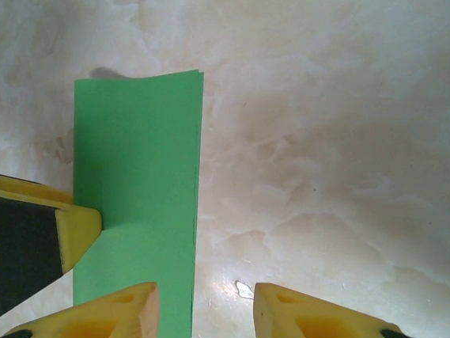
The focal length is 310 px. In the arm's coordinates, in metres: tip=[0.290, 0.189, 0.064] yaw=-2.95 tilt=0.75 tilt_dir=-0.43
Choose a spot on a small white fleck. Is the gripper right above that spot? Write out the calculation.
Small white fleck: pixel (243, 288)
Spot straight below the gripper: (281, 257)
Offset right in the image ≈ -0.019 m
Offset up in the image ≈ -0.019 m
Image right, in the arm's axes = (cos(yaw), sin(yaw)) = (cos(-2.95), sin(-2.95)) = (-0.982, -0.190)
Image up, in the arm's axes = (-sin(yaw), cos(yaw)) = (0.190, -0.982)
Move = offset right * image right + offset up * image up = -0.019 * (-0.982, -0.190) + (-0.019) * (0.190, -0.982) = (0.015, 0.022) m
Target = tip + move = (0.290, 0.189) + (0.015, 0.022) = (0.305, 0.211) m
Distance to move = sqrt(0.015^2 + 0.022^2) = 0.027 m
Lined up (within 0.02 m)? 0.027 >= 0.02, so no
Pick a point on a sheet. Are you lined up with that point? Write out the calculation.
Sheet: pixel (141, 161)
Spot straight below the gripper: (281, 257)
Offset right in the image ≈ -0.085 m
Offset up in the image ≈ 0.043 m
Image right, in the arm's axes = (cos(yaw), sin(yaw)) = (cos(-2.95), sin(-2.95)) = (-0.982, -0.190)
Image up, in the arm's axes = (-sin(yaw), cos(yaw)) = (0.190, -0.982)
Move = offset right * image right + offset up * image up = -0.085 * (-0.982, -0.190) + 0.043 * (0.190, -0.982) = (0.092, -0.026) m
Target = tip + move = (0.290, 0.189) + (0.092, -0.026) = (0.382, 0.163) m
Distance to move = sqrt(0.092^2 + (-0.026)^2) = 0.096 m
Lined up (within 0.02 m)? 0.096 >= 0.02, so no
